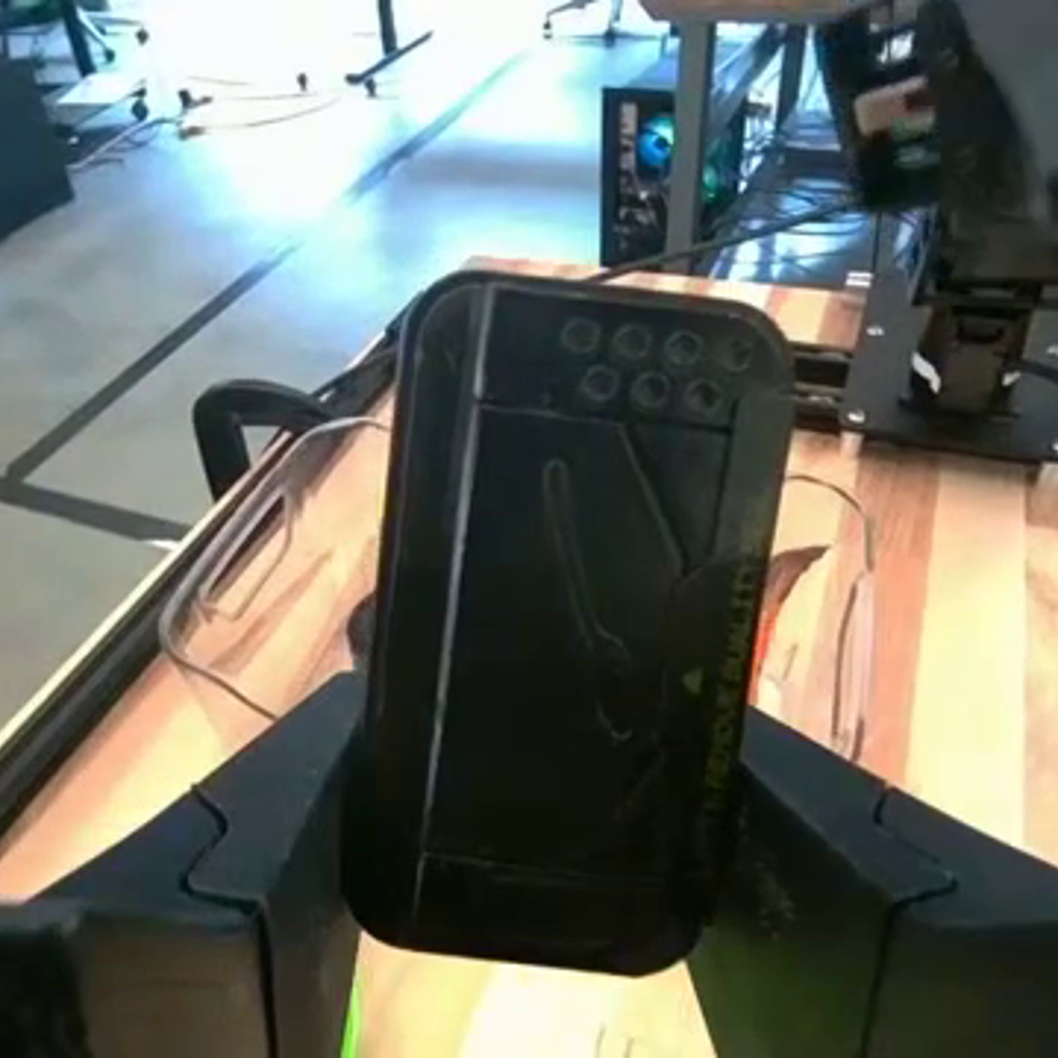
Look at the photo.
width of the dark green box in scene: 3 cm
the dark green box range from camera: 8 cm
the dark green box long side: 6 cm
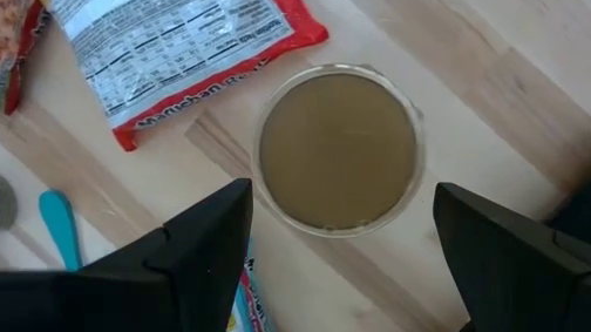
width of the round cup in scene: 6 cm
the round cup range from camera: 13 cm
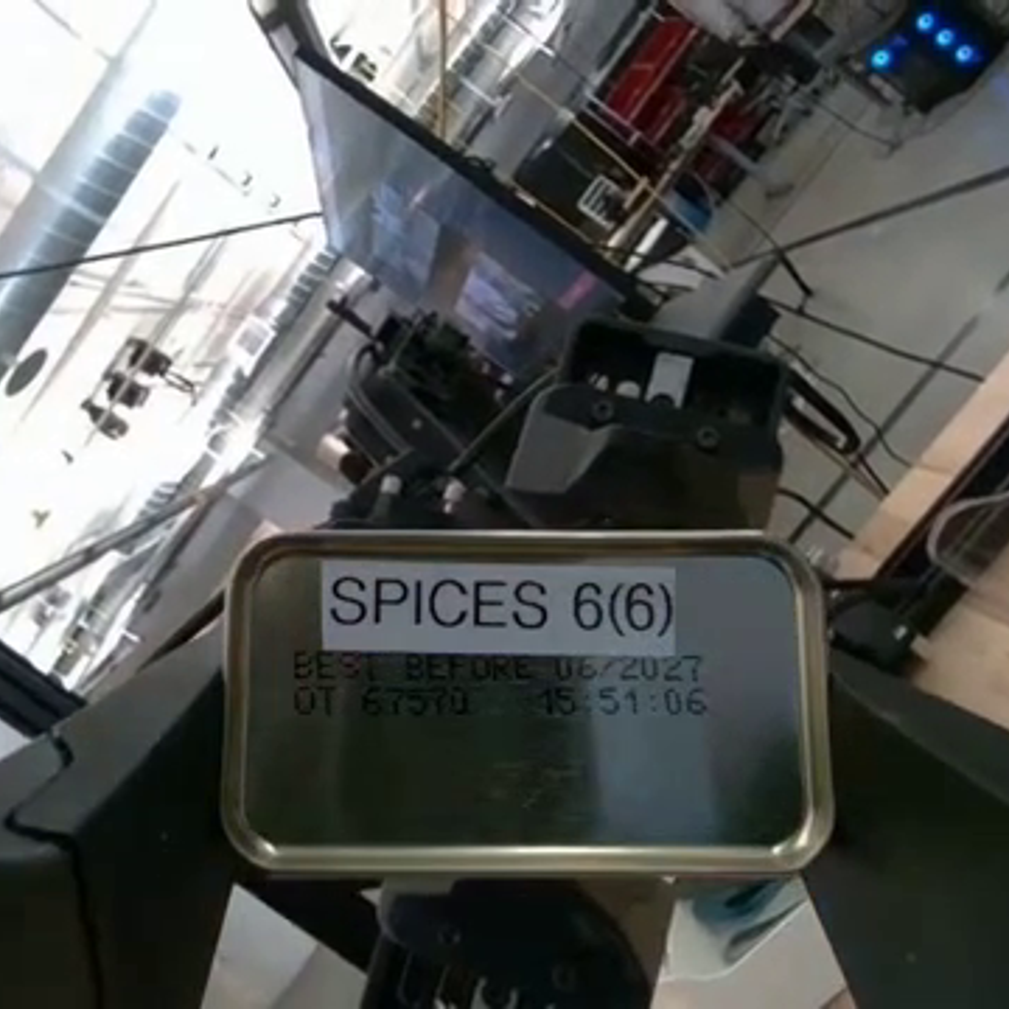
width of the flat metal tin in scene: 3 cm
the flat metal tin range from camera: 9 cm
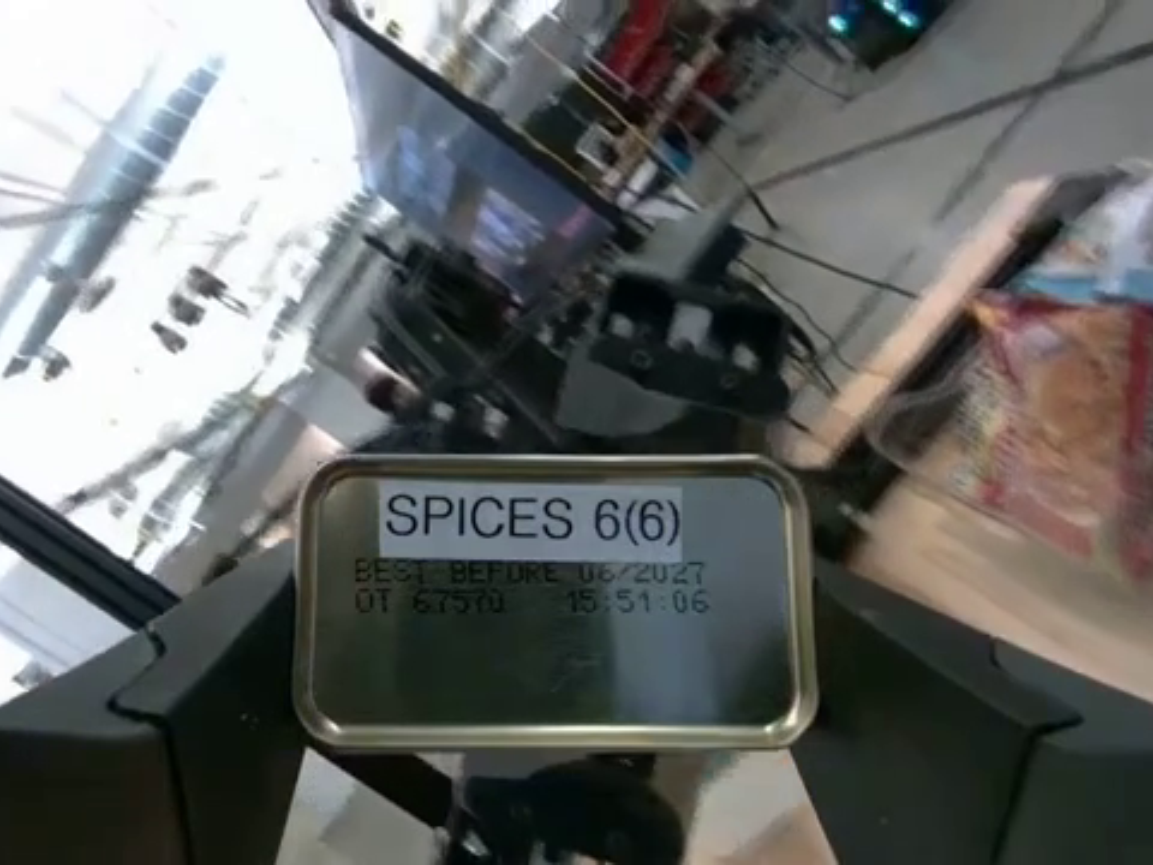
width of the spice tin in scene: 3 cm
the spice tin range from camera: 9 cm
